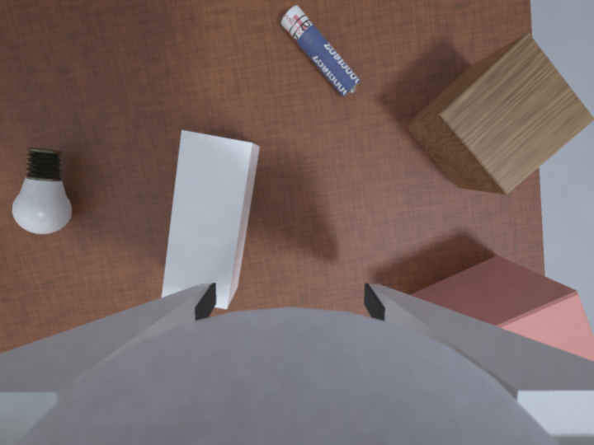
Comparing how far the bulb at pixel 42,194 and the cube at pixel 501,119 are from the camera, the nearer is the cube.
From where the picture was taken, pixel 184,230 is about 149mm away.
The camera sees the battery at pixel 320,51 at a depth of 154mm.
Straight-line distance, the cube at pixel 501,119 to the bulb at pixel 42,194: 196mm.
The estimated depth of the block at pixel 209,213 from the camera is 148mm.
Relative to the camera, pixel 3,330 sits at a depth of 187mm.
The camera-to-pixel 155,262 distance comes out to 181mm.
